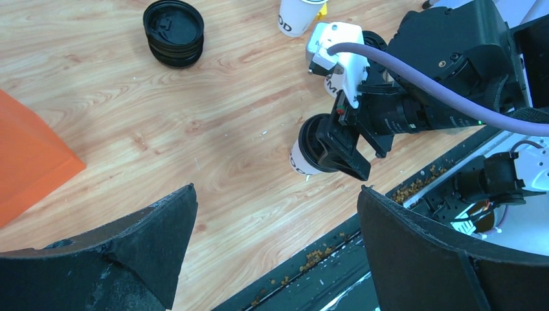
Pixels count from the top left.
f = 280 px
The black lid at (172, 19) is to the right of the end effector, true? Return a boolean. False
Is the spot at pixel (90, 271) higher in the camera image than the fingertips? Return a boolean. False.
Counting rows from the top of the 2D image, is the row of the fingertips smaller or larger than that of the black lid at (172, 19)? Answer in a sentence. The row number is larger for the fingertips.
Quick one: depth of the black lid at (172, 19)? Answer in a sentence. The black lid at (172, 19) appears at a camera distance of 455 millimeters.
